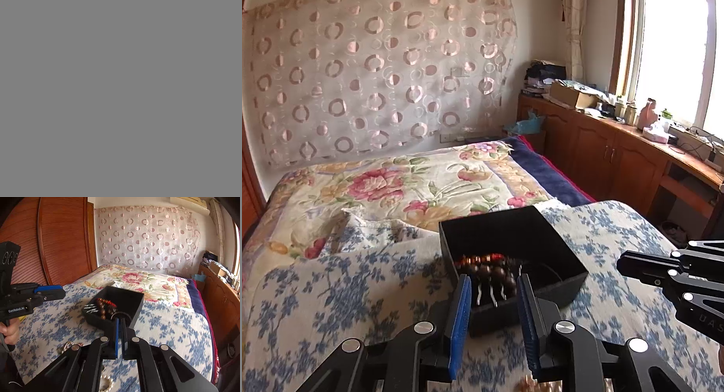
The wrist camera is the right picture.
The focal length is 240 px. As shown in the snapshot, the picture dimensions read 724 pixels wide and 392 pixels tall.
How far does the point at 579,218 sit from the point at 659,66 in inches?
72.26

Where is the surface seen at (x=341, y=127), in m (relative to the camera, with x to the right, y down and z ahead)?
(-1.146, -0.576, 1.669)

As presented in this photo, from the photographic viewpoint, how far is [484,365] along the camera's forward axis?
18.8 centimetres

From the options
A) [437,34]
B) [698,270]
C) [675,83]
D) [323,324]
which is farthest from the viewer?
[437,34]

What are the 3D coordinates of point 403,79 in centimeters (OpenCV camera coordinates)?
(-64.2, -94.0, 171.2)

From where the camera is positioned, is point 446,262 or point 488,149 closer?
point 446,262

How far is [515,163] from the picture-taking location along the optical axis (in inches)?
50.47

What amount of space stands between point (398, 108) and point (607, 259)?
6.300 ft

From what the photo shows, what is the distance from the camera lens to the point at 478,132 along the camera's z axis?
2.175m

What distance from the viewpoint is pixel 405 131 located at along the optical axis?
1.934 metres

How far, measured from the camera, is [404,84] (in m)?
1.740

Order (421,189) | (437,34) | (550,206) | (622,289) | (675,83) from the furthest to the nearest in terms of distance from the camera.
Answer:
(437,34) → (675,83) → (421,189) → (550,206) → (622,289)

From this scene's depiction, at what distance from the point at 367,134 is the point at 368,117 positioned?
0.142 m

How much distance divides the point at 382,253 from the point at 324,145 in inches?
73.38

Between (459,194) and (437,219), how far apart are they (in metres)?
0.195

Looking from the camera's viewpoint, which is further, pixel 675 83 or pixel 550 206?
pixel 675 83

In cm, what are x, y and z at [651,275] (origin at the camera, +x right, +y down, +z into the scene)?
(12.3, 5.5, 13.8)

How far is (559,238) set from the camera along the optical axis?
266 mm

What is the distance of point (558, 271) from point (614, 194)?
4.514 ft

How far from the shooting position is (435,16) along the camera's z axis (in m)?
1.527

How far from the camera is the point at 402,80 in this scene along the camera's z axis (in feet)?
5.608

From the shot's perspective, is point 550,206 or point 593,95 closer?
point 550,206

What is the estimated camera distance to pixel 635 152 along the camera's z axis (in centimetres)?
120.2
